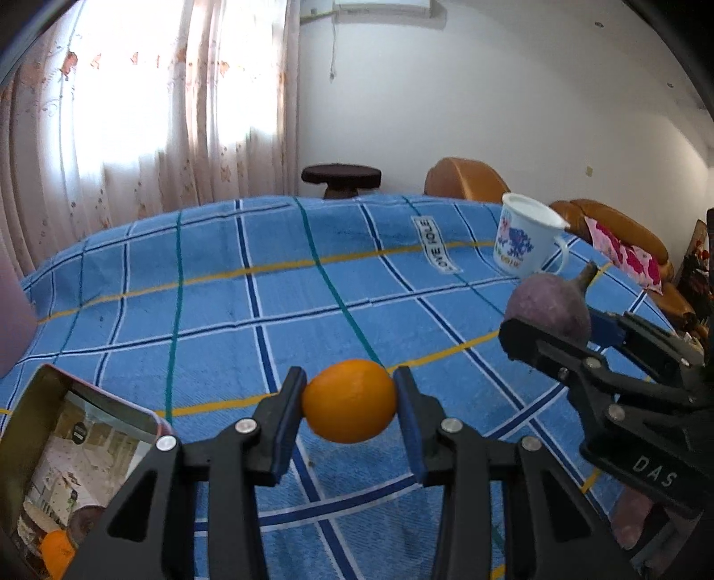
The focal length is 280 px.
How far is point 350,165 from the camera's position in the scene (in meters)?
2.041

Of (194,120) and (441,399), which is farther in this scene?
(194,120)

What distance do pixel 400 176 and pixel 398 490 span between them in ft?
7.920

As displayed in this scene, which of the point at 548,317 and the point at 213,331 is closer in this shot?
the point at 548,317

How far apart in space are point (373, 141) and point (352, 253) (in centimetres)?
219.1

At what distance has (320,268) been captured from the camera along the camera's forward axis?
0.964 feet

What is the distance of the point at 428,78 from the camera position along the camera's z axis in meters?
1.604

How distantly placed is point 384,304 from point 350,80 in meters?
2.417

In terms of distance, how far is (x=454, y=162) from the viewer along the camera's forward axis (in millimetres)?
1212

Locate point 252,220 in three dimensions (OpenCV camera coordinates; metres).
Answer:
(-0.112, -0.098, 0.291)

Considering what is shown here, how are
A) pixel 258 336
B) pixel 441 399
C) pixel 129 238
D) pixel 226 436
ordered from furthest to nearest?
pixel 129 238 > pixel 258 336 > pixel 441 399 > pixel 226 436

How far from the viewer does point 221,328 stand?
21.4cm

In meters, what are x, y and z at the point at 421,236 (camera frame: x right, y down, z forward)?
(0.094, -0.088, 0.335)

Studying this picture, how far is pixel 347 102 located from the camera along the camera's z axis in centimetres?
186.0

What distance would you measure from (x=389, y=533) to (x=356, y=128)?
2494mm

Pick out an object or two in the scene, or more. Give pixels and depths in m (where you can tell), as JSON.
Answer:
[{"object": "blue checked tablecloth", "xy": [267, 302], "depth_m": 0.244}, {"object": "purple fruit", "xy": [549, 310], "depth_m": 0.096}, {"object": "shiny metal tin", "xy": [67, 451]}]

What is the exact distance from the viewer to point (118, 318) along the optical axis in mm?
210

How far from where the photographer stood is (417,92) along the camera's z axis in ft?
5.583
